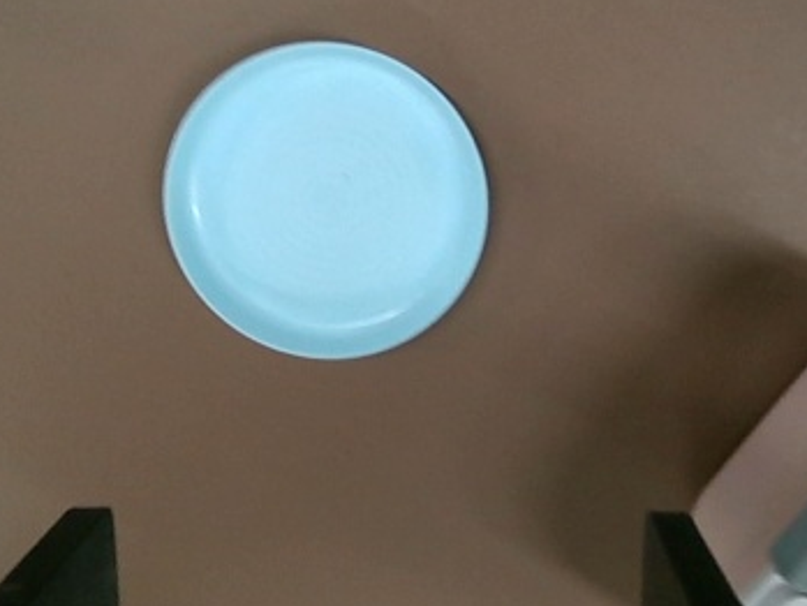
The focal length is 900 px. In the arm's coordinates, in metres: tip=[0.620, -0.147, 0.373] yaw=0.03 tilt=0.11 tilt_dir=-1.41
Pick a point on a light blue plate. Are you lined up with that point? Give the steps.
Light blue plate: at (322, 190)
Spot straight below the gripper: (408, 204)
Error right in the image ≈ -0.051 m
Error up in the image ≈ 0.010 m
Image right, in the arm's axes = (cos(yaw), sin(yaw)) = (cos(0.03), sin(0.03)) = (1.000, 0.030)
Image up, in the arm's axes = (-sin(yaw), cos(yaw)) = (-0.030, 1.000)
Move = error right · image right + error up · image up = -0.051 · (1.000, 0.030) + 0.010 · (-0.030, 1.000) = (-0.051, 0.008) m
New position = tip + move = (0.620, -0.147) + (-0.051, 0.008) = (0.569, -0.139) m
Distance to move = √((-0.051)² + 0.008²) = 0.052 m
Lined up (within 0.02 m)? 0.052 ≥ 0.02, so no
